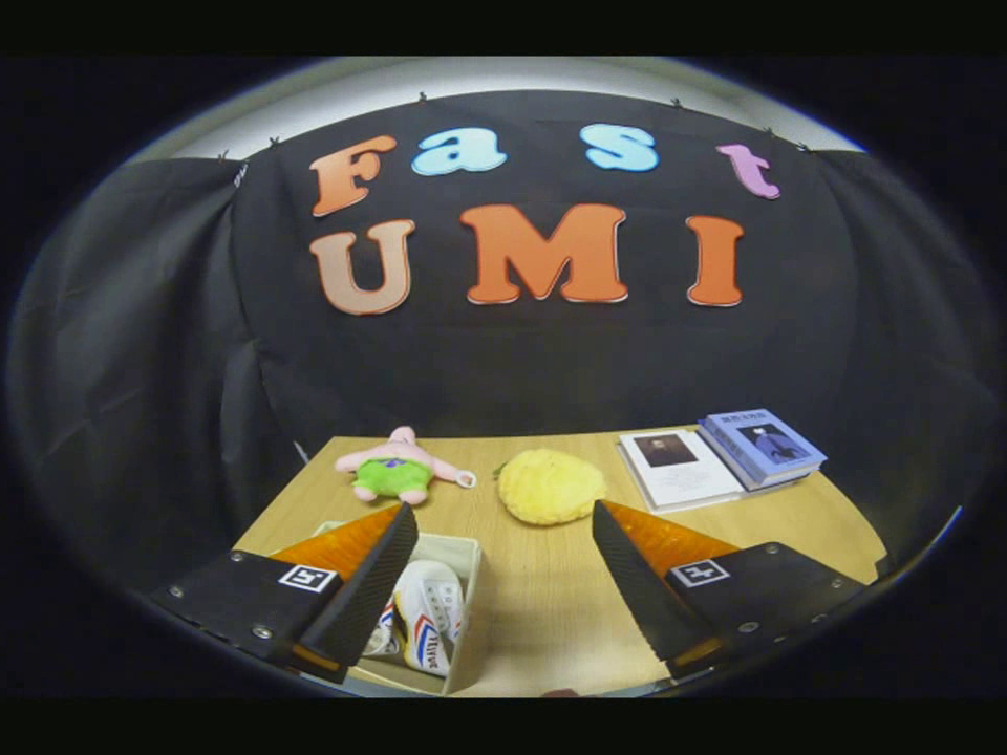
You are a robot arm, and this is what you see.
Find the true width of the ribbed yellow plush. Answer in millimetres. No need to be exact.
Answer: 168 millimetres
what is distance between the white booklet at (683, 475) and the blue book at (771, 457)
Answer in millimetres. No need to be exact.
Answer: 194 millimetres
What's the distance from my viewpoint to the blue book (millimetres)? No need to be exact.
Answer: 517 millimetres
